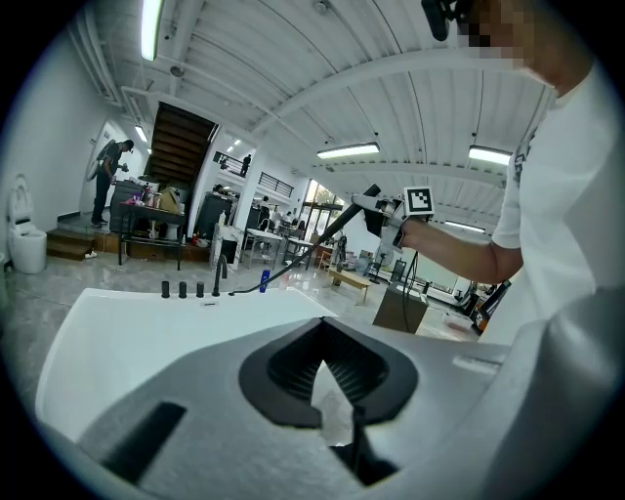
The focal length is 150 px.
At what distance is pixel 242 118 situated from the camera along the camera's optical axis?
215.3cm

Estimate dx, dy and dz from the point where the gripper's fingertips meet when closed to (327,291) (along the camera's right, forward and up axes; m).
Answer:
(0.235, 3.071, -0.912)

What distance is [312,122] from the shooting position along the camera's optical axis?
2.060m

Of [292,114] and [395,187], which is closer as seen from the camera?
[292,114]

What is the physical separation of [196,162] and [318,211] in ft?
13.927

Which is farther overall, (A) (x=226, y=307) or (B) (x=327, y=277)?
(B) (x=327, y=277)

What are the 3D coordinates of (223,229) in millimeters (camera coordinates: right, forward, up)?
(-1577, 2243, 304)

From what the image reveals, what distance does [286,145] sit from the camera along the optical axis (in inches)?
119.91

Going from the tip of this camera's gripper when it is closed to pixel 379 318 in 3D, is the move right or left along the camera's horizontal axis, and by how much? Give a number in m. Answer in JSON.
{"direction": "right", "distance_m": 0.714}

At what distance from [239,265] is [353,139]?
11.059ft

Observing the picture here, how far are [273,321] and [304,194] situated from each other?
221.67 inches

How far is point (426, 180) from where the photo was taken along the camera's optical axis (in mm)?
2613

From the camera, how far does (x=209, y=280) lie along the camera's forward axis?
1.952 meters

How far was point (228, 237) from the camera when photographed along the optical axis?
233.3 cm

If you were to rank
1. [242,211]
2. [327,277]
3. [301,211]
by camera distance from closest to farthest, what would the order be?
1. [242,211]
2. [327,277]
3. [301,211]

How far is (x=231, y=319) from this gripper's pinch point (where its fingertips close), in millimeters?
856

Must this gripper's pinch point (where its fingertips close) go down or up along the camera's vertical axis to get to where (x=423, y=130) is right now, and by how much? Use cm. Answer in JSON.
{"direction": "up", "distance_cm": 167.3}

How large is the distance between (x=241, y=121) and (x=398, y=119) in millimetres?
2792

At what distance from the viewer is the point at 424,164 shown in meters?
2.138

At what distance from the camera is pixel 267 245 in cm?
428.3

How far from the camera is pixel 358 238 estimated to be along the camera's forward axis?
546.8 centimetres

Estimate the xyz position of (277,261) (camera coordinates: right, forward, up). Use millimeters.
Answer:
(-1109, 4134, -381)

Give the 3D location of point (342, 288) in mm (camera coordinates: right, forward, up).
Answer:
(649, 3631, -1031)

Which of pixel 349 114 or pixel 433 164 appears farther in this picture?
pixel 433 164

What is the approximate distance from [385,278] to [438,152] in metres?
4.804

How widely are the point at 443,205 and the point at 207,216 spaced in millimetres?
5840

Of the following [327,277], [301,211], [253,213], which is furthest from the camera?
[301,211]
